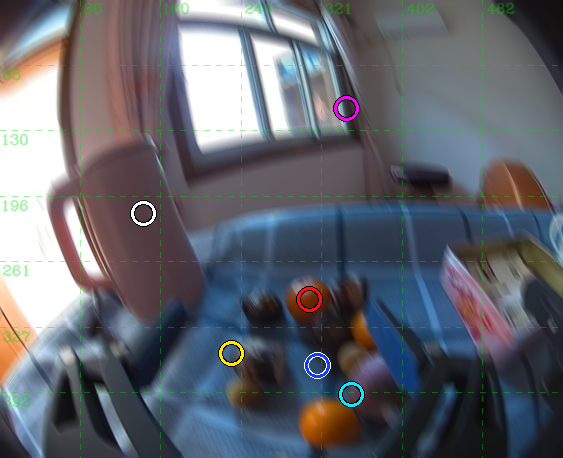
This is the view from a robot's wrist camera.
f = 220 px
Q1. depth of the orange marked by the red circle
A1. I'd say 0.203 m.

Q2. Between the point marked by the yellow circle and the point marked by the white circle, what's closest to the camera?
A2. It's the point marked by the yellow circle.

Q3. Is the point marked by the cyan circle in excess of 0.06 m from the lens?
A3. yes

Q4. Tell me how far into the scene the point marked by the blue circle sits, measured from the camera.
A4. Close to 0.164 m.

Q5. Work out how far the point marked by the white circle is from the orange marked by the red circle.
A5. Straight line: 0.212 m.

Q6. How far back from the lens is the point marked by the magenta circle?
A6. Roughly 1.804 m from the viewpoint.

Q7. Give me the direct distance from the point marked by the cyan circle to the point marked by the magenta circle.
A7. They're about 2.327 m apart.

